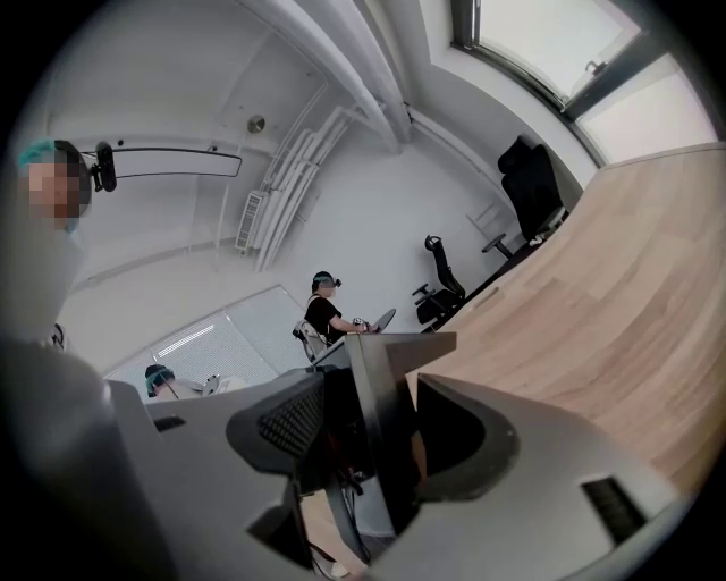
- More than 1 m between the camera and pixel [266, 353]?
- Yes
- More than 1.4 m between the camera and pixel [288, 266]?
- Yes
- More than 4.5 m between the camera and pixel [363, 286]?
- No
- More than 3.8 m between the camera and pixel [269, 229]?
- No
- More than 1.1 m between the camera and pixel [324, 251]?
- Yes
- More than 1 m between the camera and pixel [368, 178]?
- Yes
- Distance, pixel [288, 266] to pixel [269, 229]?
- Roughly 0.86 m
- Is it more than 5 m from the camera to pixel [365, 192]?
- No
